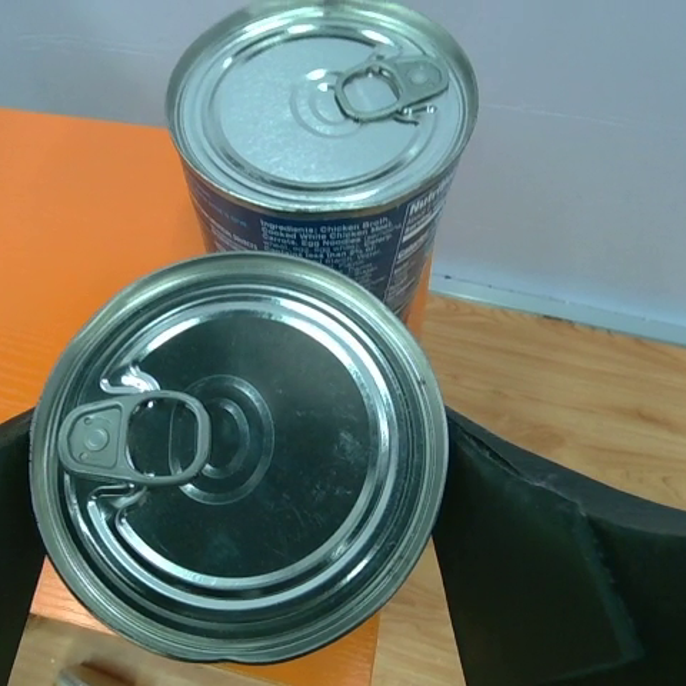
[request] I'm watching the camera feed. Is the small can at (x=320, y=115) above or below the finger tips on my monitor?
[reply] above
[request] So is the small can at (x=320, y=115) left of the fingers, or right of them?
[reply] right
